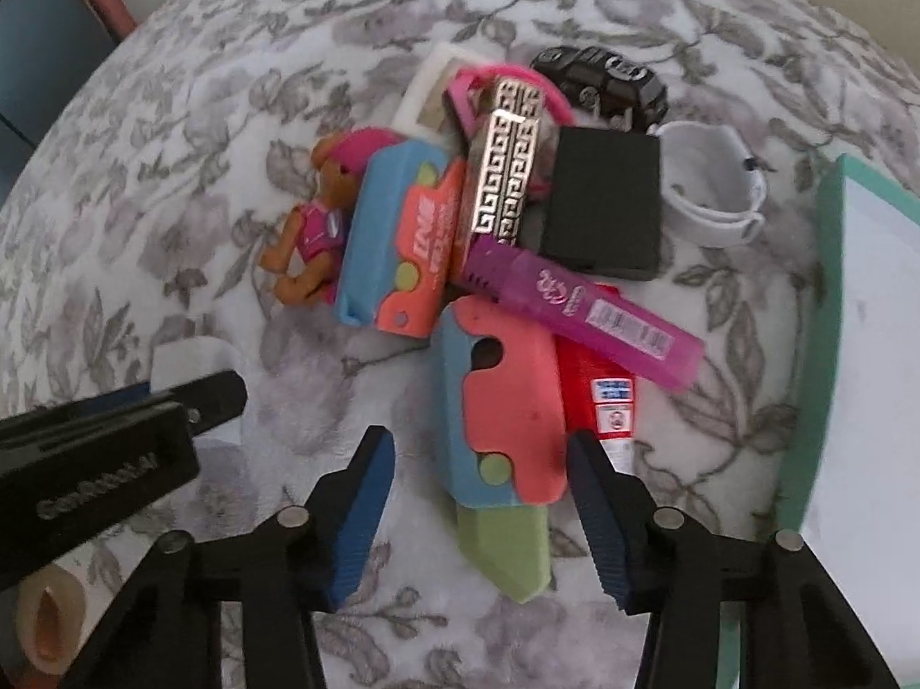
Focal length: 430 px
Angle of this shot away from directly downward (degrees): 18°
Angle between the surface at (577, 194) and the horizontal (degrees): 16°
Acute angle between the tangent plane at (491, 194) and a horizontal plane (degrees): 38°
